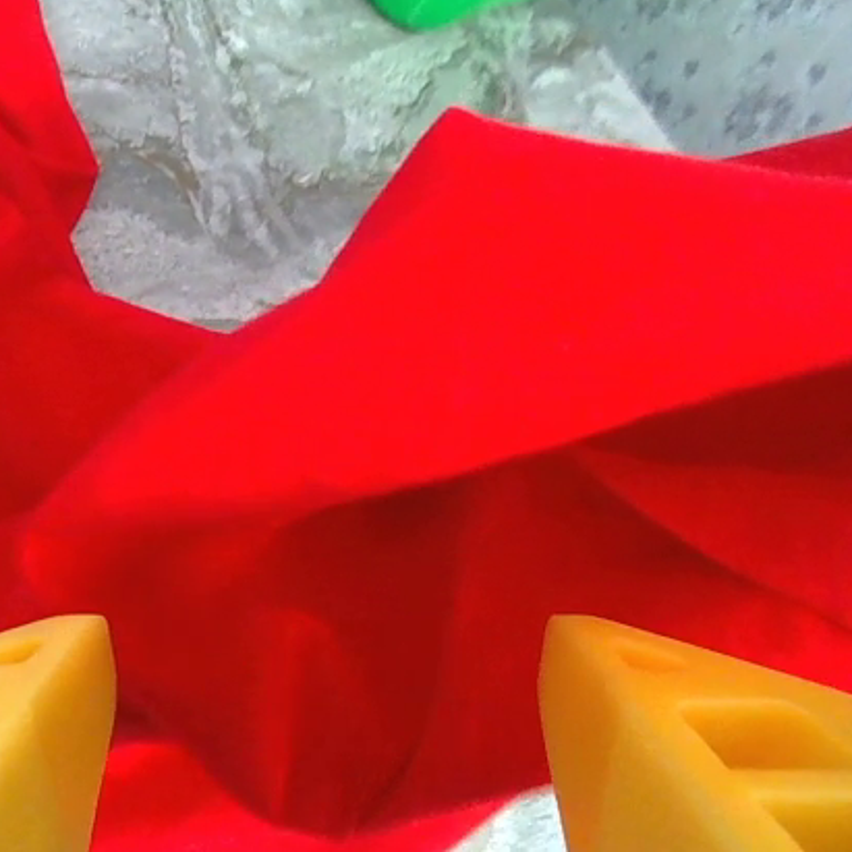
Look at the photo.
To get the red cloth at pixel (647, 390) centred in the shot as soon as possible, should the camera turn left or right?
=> Right.
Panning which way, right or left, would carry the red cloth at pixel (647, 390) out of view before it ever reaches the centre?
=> Left.
